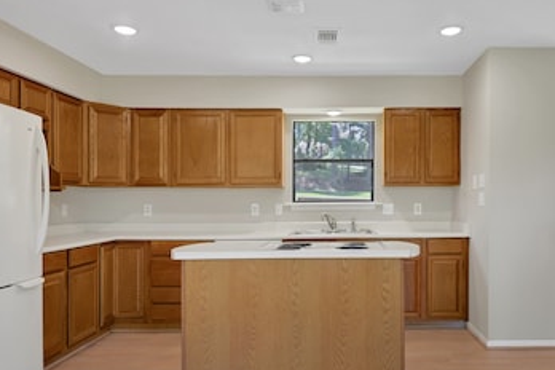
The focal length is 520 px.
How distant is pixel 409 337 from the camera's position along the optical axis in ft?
14.8

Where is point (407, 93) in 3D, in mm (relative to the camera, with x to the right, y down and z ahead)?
(1324, -924, 5156)

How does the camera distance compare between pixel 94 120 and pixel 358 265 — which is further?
pixel 94 120

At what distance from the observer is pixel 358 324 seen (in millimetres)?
2904

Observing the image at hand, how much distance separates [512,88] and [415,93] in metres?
1.19

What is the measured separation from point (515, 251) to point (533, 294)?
0.39 m

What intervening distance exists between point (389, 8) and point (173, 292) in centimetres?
323

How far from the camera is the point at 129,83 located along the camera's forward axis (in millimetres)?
5550

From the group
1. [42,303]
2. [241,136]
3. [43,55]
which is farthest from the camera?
[241,136]

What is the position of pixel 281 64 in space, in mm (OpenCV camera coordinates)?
(62, -1100, 4896)

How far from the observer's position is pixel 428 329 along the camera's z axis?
476cm

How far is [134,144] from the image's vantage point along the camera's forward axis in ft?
18.0

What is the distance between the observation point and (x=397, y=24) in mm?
3685

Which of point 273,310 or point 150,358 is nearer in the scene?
point 273,310

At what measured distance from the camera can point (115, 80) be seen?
5.57 meters

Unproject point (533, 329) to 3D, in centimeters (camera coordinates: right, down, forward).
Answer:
(213, 120, 398)

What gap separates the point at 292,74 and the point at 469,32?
1.94 m

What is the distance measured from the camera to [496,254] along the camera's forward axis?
4050 millimetres

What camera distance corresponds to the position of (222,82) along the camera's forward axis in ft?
17.9

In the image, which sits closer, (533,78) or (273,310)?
(273,310)

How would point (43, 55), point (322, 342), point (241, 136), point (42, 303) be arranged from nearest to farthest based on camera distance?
point (322, 342) → point (42, 303) → point (43, 55) → point (241, 136)

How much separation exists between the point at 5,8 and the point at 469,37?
127 inches

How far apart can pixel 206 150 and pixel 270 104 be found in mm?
794
